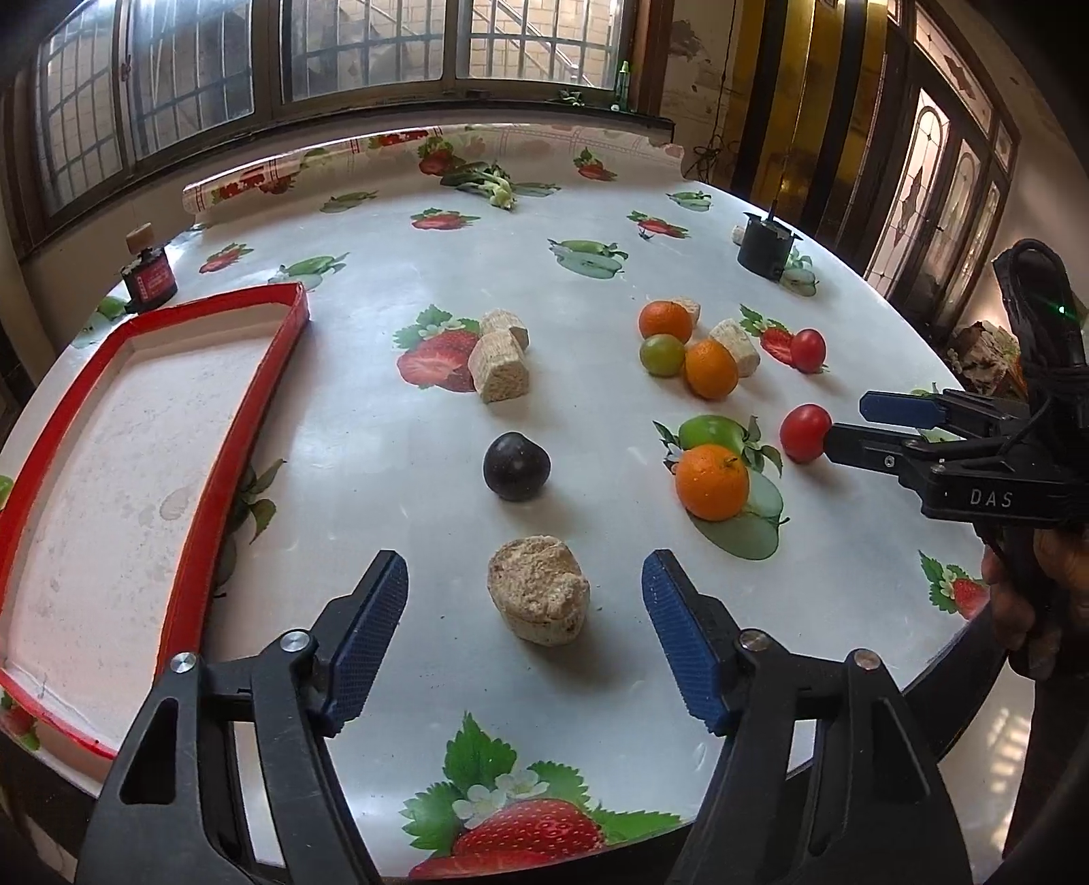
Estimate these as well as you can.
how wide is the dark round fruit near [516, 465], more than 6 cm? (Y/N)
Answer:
N
